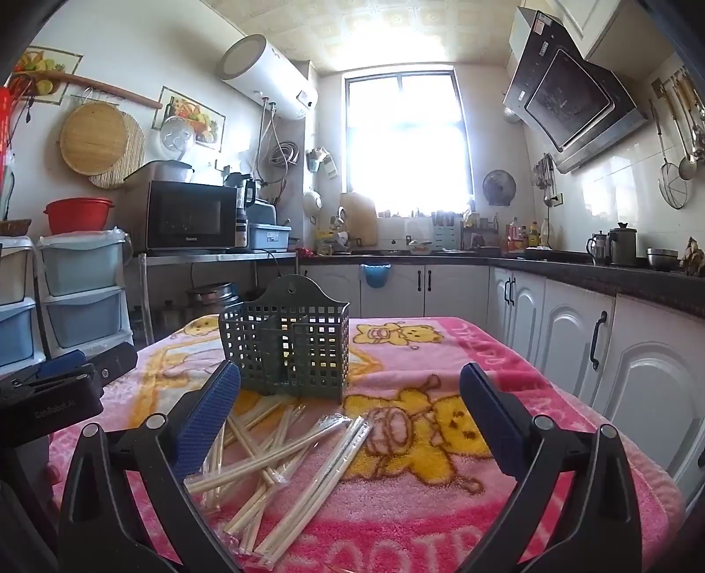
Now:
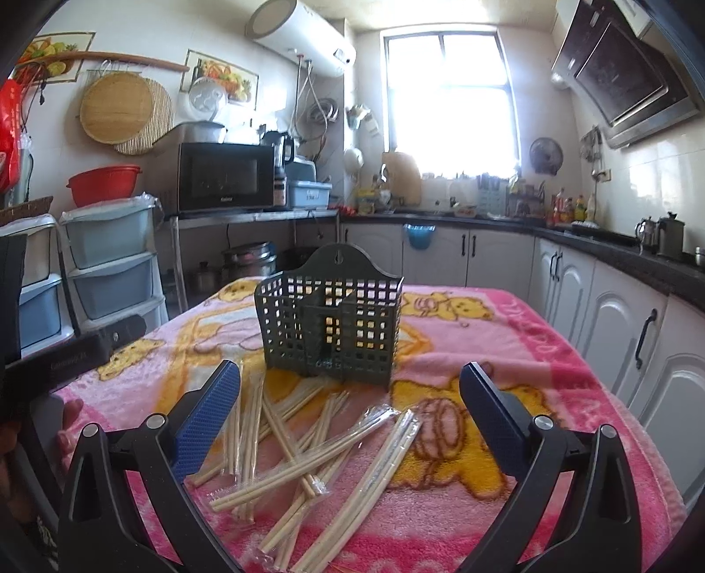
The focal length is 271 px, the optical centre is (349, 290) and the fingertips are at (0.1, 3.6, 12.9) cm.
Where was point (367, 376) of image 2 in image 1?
[321, 391]
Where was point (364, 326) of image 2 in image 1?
[316, 346]
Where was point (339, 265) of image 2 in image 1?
[292, 294]
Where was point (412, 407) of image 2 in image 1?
[363, 415]
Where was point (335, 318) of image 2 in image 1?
[291, 342]
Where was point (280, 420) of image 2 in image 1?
[242, 429]
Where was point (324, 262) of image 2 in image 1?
[279, 292]
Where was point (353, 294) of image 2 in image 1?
[305, 318]
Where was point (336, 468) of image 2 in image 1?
[294, 464]
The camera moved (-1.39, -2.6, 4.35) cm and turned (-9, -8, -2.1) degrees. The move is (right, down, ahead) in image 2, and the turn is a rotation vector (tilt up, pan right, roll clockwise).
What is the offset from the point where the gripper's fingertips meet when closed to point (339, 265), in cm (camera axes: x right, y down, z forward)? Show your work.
Same point in image 1: (292, 294)
Lens distortion: small
With the camera's turn undone = (292, 294) rotated by (9, 8, 2.1) degrees = (331, 250)
Disparity in y = 250 − 265 = -15 px
Pixels from centre = 250 − 290 = -40 px
Depth = (focal length × move down − pixels from centre × move ahead) ÷ disparity = (271 × (-2.6) − (-40) × 4.35) ÷ (-15) = (-704.6 − (-174)) ÷ (-15) = -530.6 ÷ (-15) = 35.4 cm
Right of the camera = (x − centre x) × depth ÷ focal length = (339 − 349) × 35.4 ÷ 271 = -1.3 cm
Down from the camera = (y − centre y) × depth ÷ focal length = (265 − 290) × 35.4 ÷ 271 = -3.3 cm
From the fingertips = (right, down, depth) − fingertips = (-1.3, -3.3, 35.4) − (0.1, 3.6, 12.9) = (-1.4, -6.9, 22.5) cm
Between the fingers? no
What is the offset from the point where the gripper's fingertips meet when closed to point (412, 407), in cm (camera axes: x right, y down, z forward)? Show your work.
Same point in image 1: (363, 415)
Lens distortion: small
With the camera's turn undone = (363, 415) rotated by (9, 8, 2.1) degrees = (396, 369)
Disparity in y = 369 − 407 = -38 px
Pixels from centre = 369 − 290 = 79 px
Depth = (focal length × move down − pixels from centre × move ahead) ÷ disparity = (271 × (-2.6) − 79 × 4.35) ÷ (-38) = (-704.6 − 343.65) ÷ (-38) = -1048.25 ÷ (-38) = 27.6 cm
Right of the camera ≈ 7.0 cm
Down from the camera ≈ 13.1 cm
From the fingertips = (right, down, depth) − fingertips = (7.0, 13.1, 27.6) − (0.1, 3.6, 12.9) = (6.9, 9.5, 14.7) cm
Between the fingers? no
